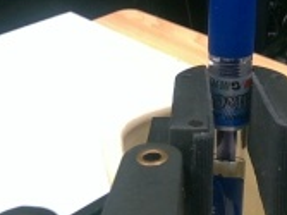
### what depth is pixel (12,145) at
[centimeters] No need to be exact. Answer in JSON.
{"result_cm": 30}

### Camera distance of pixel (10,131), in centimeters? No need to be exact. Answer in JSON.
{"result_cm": 32}

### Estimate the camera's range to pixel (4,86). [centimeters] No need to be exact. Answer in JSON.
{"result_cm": 37}

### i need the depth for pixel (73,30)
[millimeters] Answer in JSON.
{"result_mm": 469}

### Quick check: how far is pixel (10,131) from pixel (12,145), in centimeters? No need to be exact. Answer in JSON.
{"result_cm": 2}

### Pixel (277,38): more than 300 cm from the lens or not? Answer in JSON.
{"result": false}

